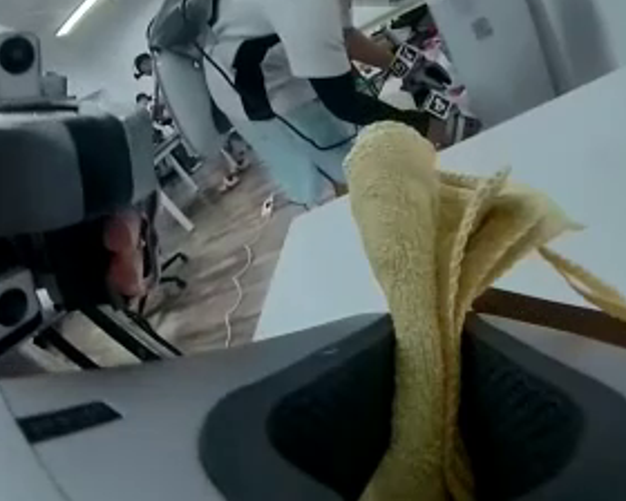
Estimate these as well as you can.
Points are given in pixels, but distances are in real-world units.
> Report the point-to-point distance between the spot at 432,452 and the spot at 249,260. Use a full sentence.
The 3D distance between the spot at 432,452 and the spot at 249,260 comes to 2295 mm.
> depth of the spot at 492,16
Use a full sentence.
The camera is separated from the spot at 492,16 by 710 mm.
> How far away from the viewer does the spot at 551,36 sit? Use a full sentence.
The depth of the spot at 551,36 is 671 mm.
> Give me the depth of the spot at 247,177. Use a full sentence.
The spot at 247,177 sits 3686 mm from the camera.
